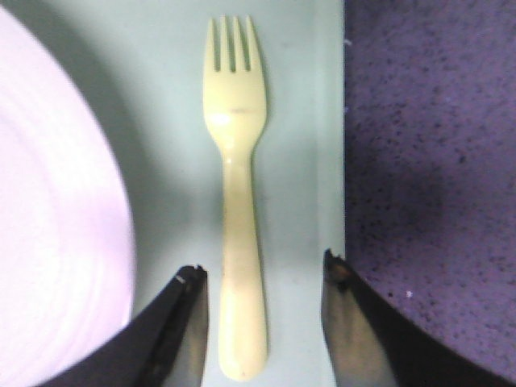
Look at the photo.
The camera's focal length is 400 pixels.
Robot, how far forward along the approach axis is the fork at (234, 88) from your fingertips? Round it.
about 7 cm

vertical offset, wrist-cam image, gripper line to the fork at (234, 88)
Round it.
up 5 cm

From fingertips to the plate at (67, 250), what's the distance? Round it.
about 10 cm

hmm, the fork at (234, 88)... left of my hand or right?
left

